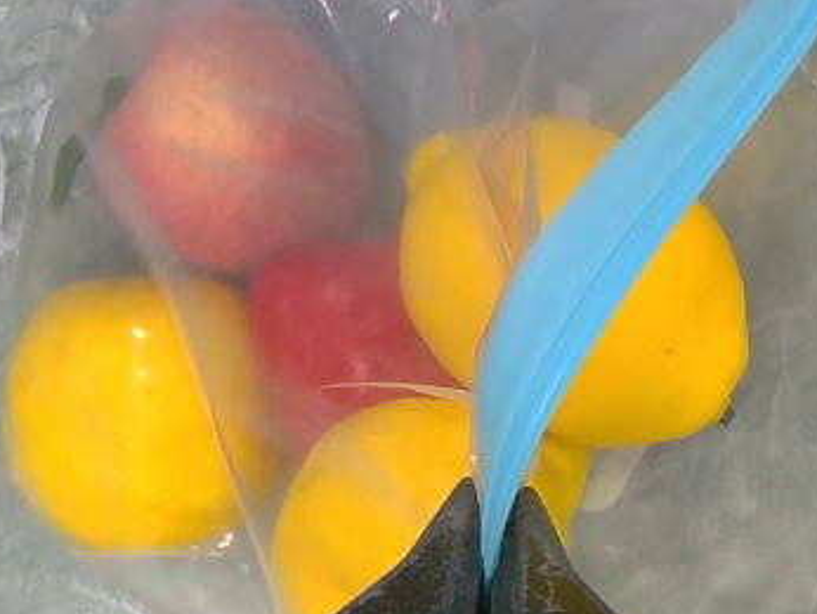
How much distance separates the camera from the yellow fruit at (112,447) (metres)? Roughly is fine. approximately 0.25 metres
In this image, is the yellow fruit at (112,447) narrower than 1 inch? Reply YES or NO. NO
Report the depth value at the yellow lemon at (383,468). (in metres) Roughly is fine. approximately 0.21 metres
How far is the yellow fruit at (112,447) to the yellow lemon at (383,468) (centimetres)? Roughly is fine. approximately 8 centimetres
